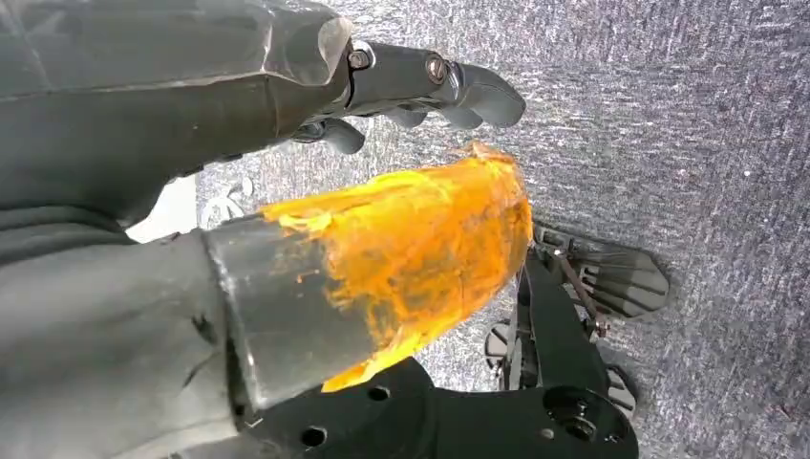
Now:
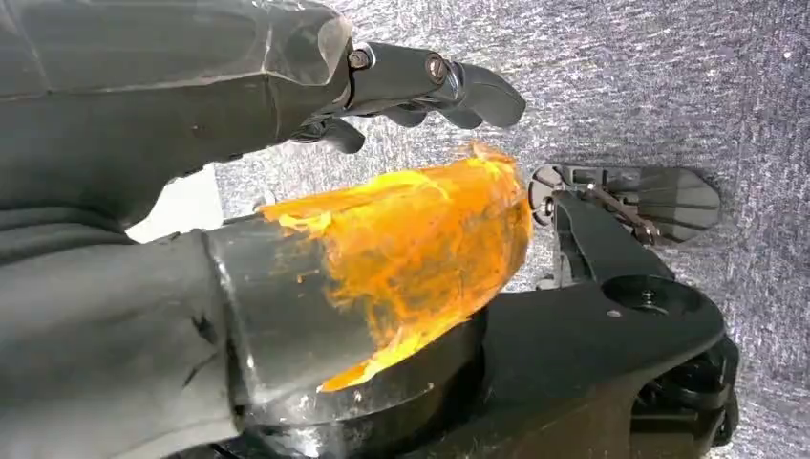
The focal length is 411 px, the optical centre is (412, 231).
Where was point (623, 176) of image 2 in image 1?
[588, 245]
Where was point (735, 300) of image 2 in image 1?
[666, 377]
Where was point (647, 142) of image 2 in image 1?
[614, 220]
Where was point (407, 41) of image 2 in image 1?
hidden
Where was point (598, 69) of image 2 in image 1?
[583, 142]
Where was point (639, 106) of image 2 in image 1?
[614, 185]
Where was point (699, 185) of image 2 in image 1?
[653, 270]
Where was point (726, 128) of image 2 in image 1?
[685, 224]
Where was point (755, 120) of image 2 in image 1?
[710, 223]
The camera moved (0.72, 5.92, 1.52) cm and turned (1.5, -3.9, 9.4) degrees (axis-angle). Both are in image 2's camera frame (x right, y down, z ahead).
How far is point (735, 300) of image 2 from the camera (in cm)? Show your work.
Match in image 1: (666, 377)
Lens distortion: small
With the camera's turn undone = (666, 377) rotated by (-1.5, 3.9, -9.4) degrees = (732, 348)
Shift in y = 348 - 300 = 48 px
Pixels from centre = 348 - 231 = 117 px
Depth = (focal length * move down - pixels from centre * move ahead) / shift = (411 * 5.92 - 117 * 1.52) / 48 = (2433.12 - 177.84) / 48 = 2255.28 / 48 = 47.0 cm
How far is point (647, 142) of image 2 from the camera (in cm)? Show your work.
Match in image 1: (614, 220)
Lens distortion: small
With the camera's turn undone = (614, 220) rotated by (-1.5, 3.9, -9.4) degrees = (646, 194)
Shift in y = 194 - 142 = 52 px
Pixels from centre = 194 - 231 = -37 px
Depth = (focal length * move down - pixels from centre * move ahead) / shift = (411 * 5.92 - (-37) * 1.52) / 52 = (2433.12 - (-56.24)) / 52 = 2489.36 / 52 = 47.9 cm
